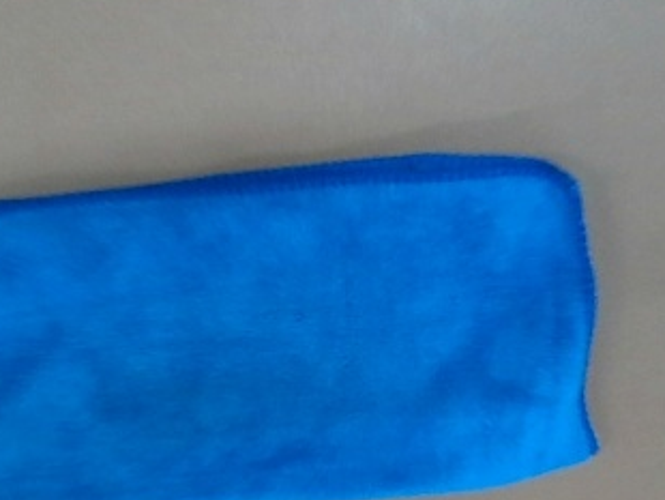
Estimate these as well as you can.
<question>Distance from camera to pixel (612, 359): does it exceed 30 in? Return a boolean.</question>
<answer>false</answer>
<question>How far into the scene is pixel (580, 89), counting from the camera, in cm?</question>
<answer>33.0 cm</answer>
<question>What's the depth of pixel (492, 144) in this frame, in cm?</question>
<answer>33.6 cm</answer>
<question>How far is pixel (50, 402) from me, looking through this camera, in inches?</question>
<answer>13.9 in</answer>
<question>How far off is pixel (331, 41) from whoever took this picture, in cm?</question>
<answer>33.0 cm</answer>
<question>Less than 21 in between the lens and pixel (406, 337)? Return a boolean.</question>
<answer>true</answer>
